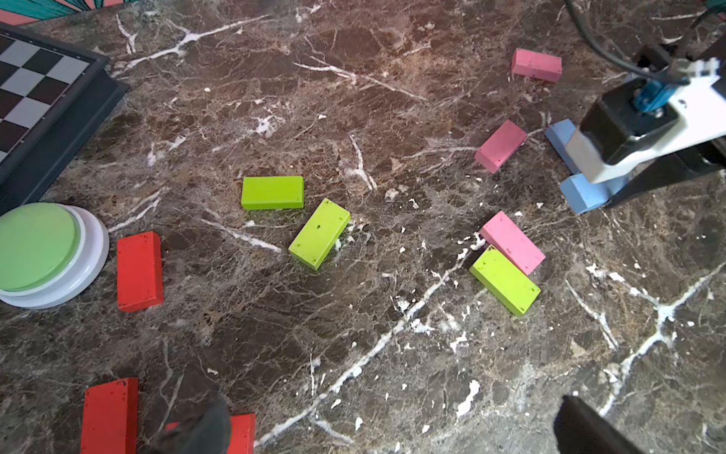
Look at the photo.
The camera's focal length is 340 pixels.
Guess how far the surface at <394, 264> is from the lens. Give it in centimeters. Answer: 32.8 cm
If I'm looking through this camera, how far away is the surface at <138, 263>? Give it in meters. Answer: 0.312 m
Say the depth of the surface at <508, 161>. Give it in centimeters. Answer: 37.6 cm
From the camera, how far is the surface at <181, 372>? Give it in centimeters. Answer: 29.2 cm
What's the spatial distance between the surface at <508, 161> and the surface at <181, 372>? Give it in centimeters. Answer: 37.4 cm
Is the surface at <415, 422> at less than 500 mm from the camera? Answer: yes
